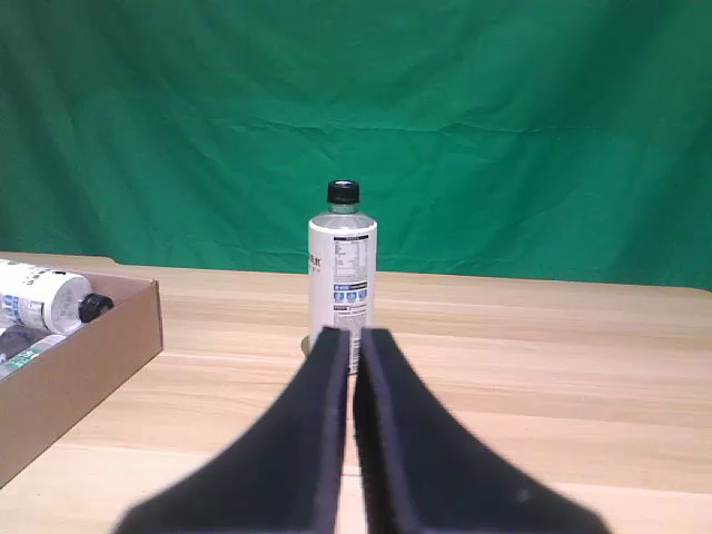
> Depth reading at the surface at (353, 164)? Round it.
Roughly 41 inches
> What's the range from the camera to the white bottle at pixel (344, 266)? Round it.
Roughly 20 inches
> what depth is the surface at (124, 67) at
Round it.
Roughly 40 inches
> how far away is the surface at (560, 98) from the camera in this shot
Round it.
Roughly 38 inches
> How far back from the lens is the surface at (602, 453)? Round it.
Roughly 18 inches
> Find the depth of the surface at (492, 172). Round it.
Roughly 40 inches
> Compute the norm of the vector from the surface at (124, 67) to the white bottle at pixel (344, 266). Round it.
Roughly 30 inches
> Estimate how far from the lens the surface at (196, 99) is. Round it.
Roughly 41 inches
